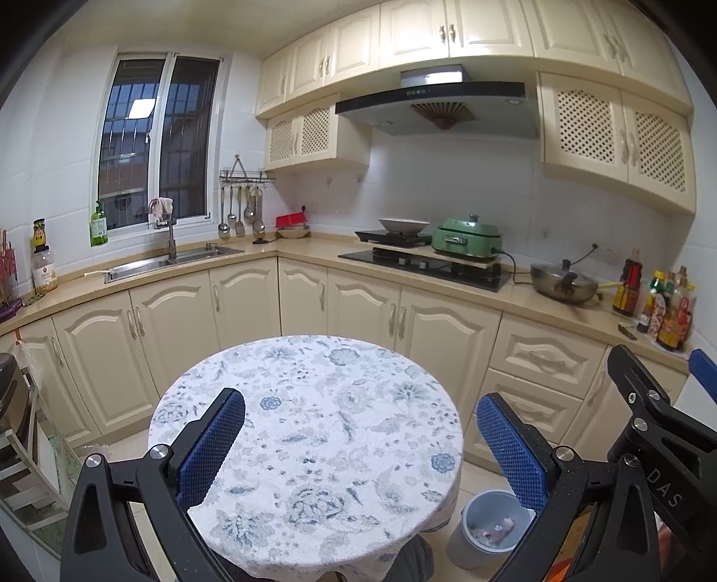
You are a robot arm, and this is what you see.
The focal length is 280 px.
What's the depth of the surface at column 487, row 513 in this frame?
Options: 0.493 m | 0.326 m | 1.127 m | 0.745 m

0.745 m

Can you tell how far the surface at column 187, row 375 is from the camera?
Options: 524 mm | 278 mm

524 mm

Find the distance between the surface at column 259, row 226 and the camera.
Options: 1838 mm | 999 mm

1838 mm

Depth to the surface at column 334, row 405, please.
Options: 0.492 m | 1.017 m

0.492 m

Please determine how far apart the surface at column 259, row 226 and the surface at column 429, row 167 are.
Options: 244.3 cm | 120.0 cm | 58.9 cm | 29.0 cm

120.0 cm

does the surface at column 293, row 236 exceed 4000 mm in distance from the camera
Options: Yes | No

No

